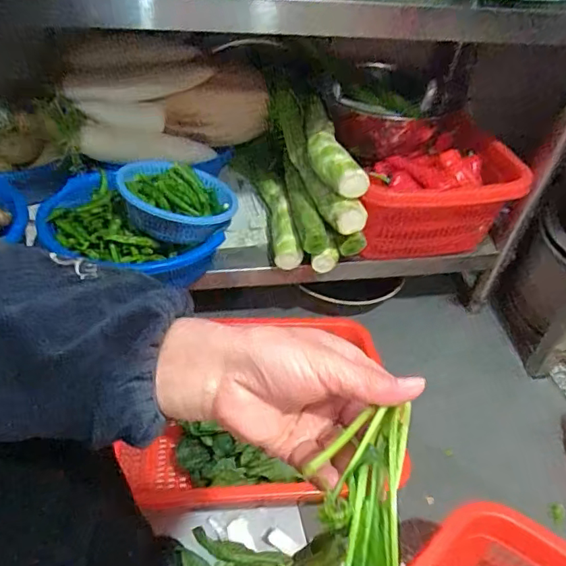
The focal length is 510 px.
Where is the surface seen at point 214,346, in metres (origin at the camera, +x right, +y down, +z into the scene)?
(-0.038, 0.035, 0.278)

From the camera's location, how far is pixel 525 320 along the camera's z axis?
1057 millimetres

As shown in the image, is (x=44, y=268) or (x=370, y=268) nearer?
(x=44, y=268)

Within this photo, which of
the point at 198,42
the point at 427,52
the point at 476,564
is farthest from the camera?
the point at 427,52

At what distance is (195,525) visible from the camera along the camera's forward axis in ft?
2.43

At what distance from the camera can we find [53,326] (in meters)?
0.27

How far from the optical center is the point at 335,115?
3.331 ft

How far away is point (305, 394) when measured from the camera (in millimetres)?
262

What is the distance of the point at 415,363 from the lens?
102.0 cm

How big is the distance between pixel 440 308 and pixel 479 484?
424mm

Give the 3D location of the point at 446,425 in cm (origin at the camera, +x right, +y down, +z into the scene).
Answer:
(30.0, 26.2, 92.1)

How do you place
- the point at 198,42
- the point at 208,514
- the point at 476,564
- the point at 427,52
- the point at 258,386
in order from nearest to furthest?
the point at 258,386
the point at 476,564
the point at 208,514
the point at 198,42
the point at 427,52

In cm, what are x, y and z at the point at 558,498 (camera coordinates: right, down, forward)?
(46.0, 35.9, 83.1)

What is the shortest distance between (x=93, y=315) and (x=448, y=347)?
93.0 centimetres

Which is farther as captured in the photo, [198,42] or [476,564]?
[198,42]

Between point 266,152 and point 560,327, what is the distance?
69.3 cm

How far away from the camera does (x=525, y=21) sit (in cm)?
75.8

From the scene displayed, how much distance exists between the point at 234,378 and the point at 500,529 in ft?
1.76

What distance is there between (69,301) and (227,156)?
0.89m

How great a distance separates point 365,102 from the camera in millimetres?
1052

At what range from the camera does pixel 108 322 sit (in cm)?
26.9

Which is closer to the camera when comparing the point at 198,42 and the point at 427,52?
the point at 198,42

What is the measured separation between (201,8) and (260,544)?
0.74 meters
